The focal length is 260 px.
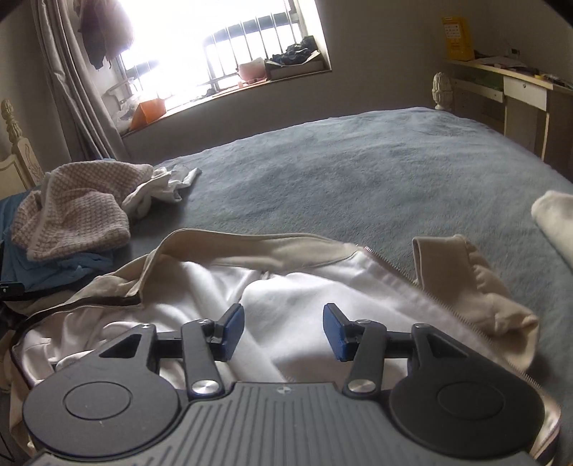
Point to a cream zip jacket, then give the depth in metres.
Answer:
(294, 287), 0.242 metres

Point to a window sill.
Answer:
(230, 90)

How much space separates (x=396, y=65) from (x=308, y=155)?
113.6cm

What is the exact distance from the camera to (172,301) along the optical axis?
1.023 feet

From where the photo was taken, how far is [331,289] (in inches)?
8.78

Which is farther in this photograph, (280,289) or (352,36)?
(352,36)

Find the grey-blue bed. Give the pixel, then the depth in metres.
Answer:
(358,172), 0.482 metres

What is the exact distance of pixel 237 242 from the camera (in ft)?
1.229

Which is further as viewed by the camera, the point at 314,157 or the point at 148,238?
the point at 314,157

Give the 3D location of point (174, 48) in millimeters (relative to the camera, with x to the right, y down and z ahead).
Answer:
(-932, -1679, 1677)

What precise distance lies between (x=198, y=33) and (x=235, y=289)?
2.322 m

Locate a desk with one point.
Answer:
[519, 93]

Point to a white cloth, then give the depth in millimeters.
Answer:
(161, 190), 521 millimeters

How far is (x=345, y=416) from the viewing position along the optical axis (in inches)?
1.84

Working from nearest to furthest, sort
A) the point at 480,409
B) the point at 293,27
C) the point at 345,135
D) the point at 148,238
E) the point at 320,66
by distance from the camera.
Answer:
the point at 480,409
the point at 148,238
the point at 345,135
the point at 320,66
the point at 293,27

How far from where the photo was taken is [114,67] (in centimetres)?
157.3

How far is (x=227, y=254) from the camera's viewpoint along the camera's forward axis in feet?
1.210

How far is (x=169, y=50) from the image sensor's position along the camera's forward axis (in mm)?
1681

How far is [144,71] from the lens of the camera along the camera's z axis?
1768 millimetres

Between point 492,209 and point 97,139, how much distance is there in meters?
1.834

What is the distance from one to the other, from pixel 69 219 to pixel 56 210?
0.171 ft

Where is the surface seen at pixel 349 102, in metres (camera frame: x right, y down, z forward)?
(0.372, -0.821, 1.344)
